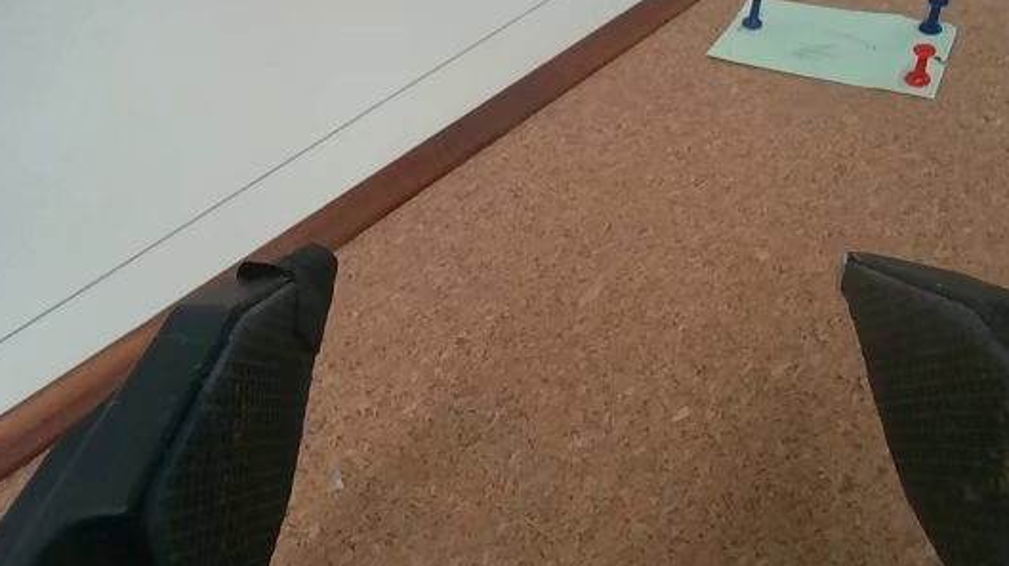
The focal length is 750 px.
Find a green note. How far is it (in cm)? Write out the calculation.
Pixel: (811, 40)
Edges: (732, 24), (944, 62)
Span in the image = sqrt((944 - 732)^2 + (62 - 24)^2) = 215 px
Physical span ≈ 7.4 cm
Distance = focal length * physical span / span in the image = 750 * 7.4 / 215 = 25.8 cm
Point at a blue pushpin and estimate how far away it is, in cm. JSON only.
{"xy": [937, 2], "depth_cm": 25.4}
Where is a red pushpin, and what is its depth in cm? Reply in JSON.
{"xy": [926, 50], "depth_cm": 23.3}
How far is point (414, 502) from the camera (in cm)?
15.5
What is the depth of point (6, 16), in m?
0.427
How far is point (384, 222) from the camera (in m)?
0.224
